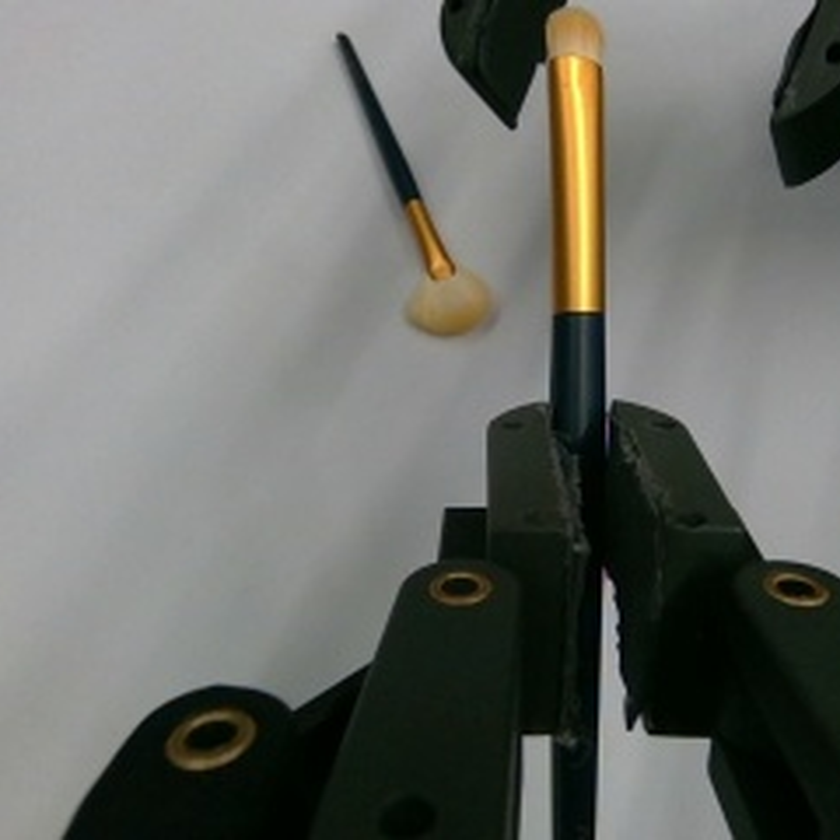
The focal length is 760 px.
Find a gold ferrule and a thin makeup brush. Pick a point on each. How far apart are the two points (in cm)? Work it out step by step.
Gold ferrule: at (579, 236), depth: about 8.7 cm
Thin makeup brush: at (568, 341), depth: about 8.8 cm
Offset in the image plane: about 1.2 cm
Depth offset = 8.8 - 8.7 = 0.1 cm
Distance = sqrt(offset in the image plane^2 + depth offset^2) = sqrt(1.2^2 + 0.1^2) = 1.2 cm
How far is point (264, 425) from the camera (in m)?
0.214
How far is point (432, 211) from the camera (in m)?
0.266
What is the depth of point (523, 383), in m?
0.230
